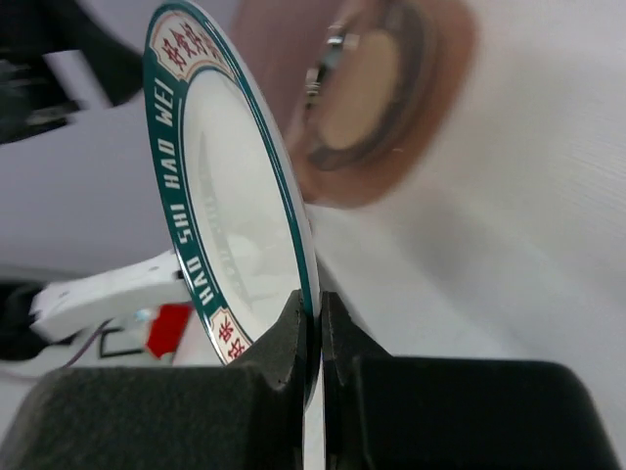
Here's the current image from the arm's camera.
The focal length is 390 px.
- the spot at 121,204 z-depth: 73 centimetres
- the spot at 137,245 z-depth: 79 centimetres
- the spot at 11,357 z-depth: 48 centimetres
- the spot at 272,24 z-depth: 63 centimetres
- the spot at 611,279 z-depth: 26 centimetres
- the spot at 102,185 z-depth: 70 centimetres
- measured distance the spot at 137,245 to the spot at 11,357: 34 centimetres
